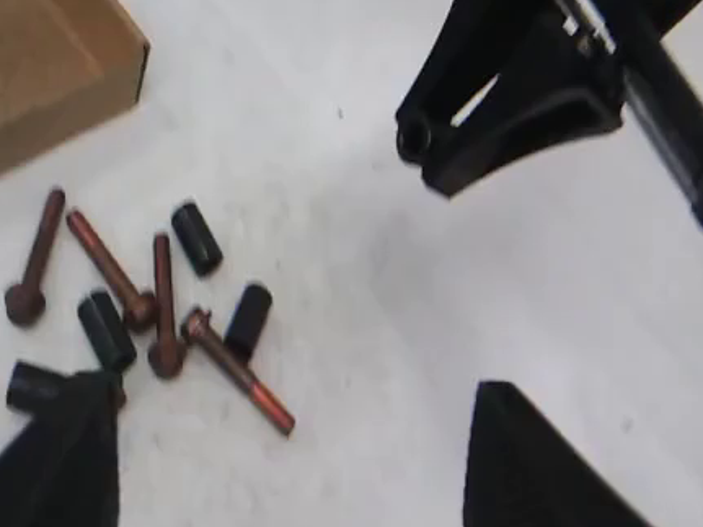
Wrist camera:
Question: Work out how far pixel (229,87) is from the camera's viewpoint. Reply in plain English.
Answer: The photo places pixel (229,87) at a depth of 480 millimeters.

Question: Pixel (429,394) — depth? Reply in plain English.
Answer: Pixel (429,394) lies at roughly 397 millimeters from the camera.

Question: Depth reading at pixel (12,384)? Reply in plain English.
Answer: The range from the camera to pixel (12,384) is 319 millimeters.

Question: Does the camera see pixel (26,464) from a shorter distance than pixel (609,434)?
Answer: yes

